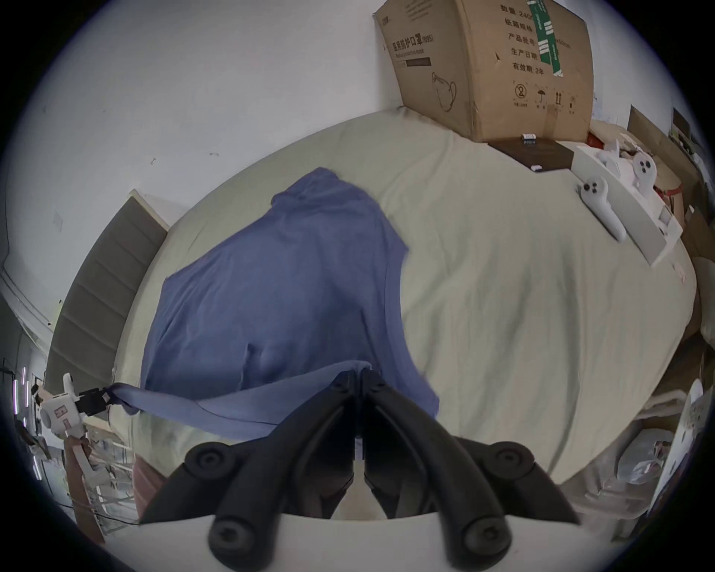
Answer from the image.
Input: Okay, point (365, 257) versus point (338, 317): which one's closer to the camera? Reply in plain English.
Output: Point (338, 317) is closer to the camera.
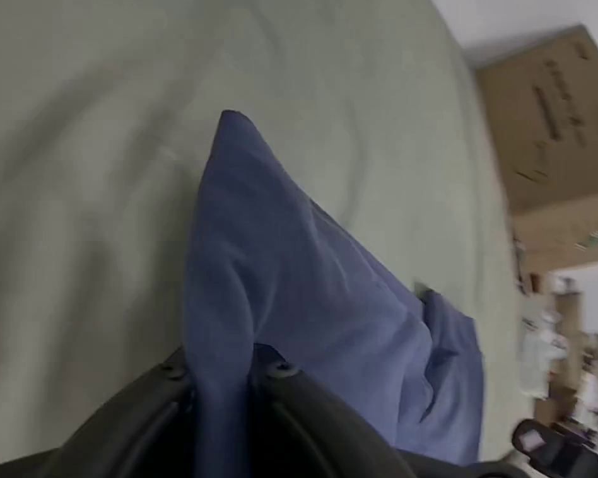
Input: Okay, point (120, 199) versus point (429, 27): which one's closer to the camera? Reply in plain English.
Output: Point (120, 199) is closer to the camera.
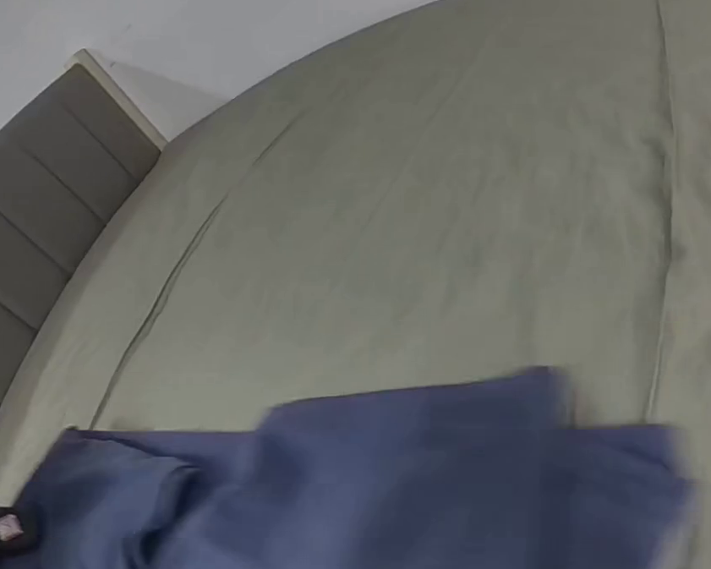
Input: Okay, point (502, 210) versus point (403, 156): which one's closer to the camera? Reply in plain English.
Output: Point (502, 210) is closer to the camera.
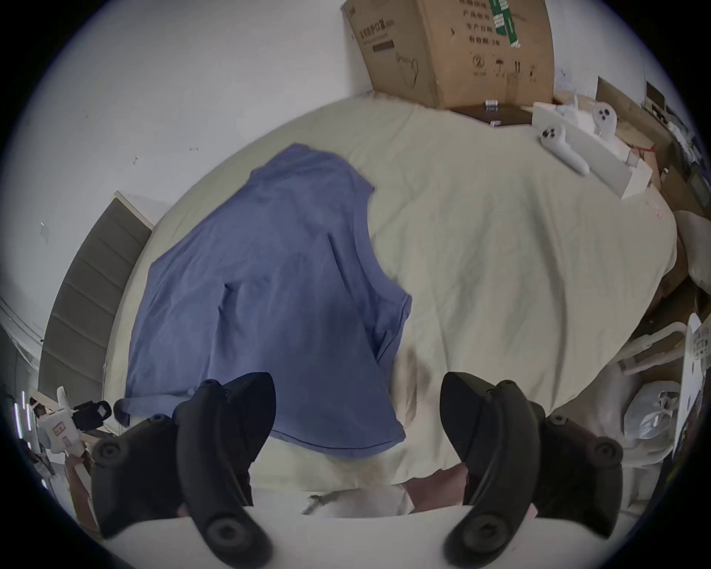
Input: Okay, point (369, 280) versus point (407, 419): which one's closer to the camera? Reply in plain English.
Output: Point (407, 419) is closer to the camera.
